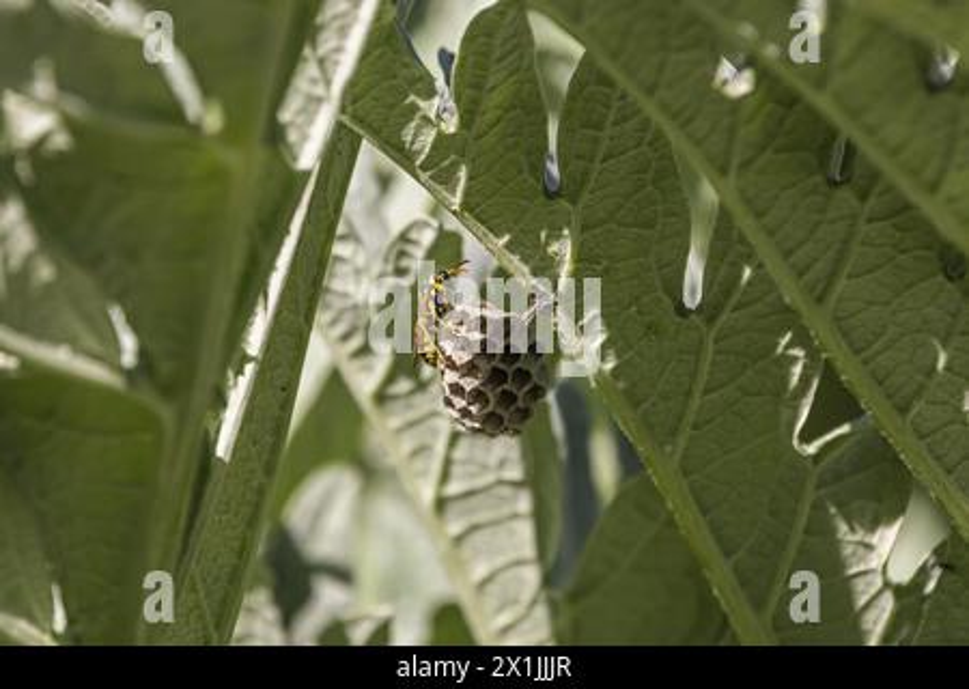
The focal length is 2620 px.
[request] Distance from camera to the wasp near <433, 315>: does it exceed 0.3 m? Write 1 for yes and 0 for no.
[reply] 1
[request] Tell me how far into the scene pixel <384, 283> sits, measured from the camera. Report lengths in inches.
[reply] Approximately 17.3 in.
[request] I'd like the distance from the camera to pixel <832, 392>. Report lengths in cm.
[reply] Around 39.1 cm.
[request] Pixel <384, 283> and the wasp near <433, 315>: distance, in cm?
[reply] Around 1.4 cm, point to point.
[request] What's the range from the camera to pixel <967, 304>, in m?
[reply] Pixel <967, 304> sits about 0.360 m away.
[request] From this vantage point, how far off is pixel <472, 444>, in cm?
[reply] I'd estimate 45.5 cm.
